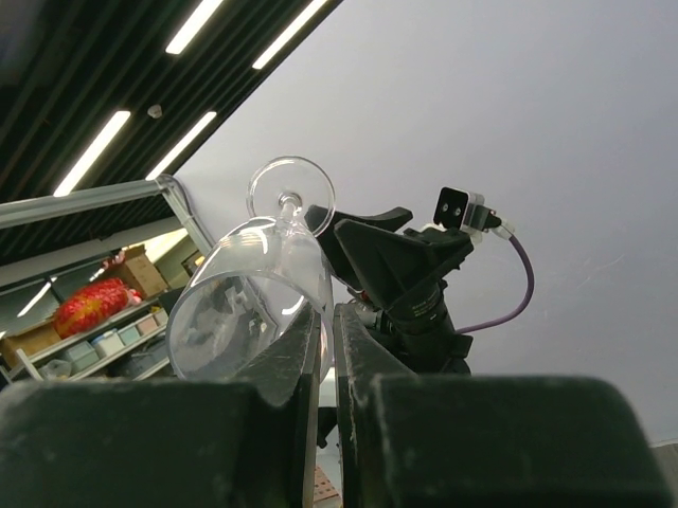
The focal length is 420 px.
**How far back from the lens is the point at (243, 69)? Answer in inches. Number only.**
120

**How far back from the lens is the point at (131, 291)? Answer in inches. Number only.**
152

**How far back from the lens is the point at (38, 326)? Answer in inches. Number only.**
128

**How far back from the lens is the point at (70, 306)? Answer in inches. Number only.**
134

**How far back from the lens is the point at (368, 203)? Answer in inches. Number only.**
33

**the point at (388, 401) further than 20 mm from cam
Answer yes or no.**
Yes

